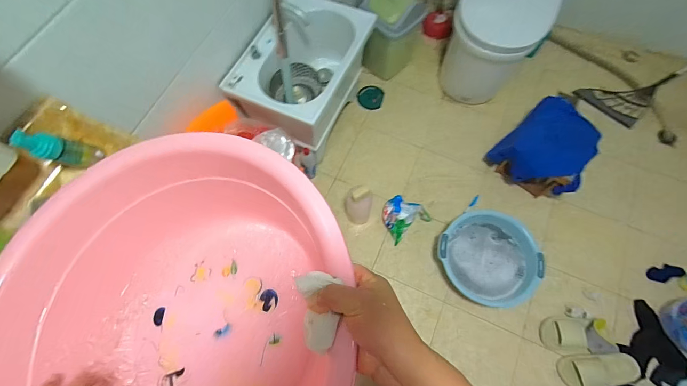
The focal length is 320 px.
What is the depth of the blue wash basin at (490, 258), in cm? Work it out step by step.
Opposite edges: (436, 256), (544, 256)
Actual size ≈ 43.9 cm
Size in the image = 544 - 436 = 108 px
Depth = focal length * actual size / size in the image = 320 * 43.9 / 108 = 130.1 cm
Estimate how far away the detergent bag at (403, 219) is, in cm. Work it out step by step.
Opposite edges: (388, 230), (423, 205)
Actual size ≈ 19.1 cm
Size in the image = sqrt((423 - 388)^2 + (230 - 205)^2) = 43 px
Depth = focal length * actual size / size in the image = 320 * 19.1 / 43 = 142.1 cm
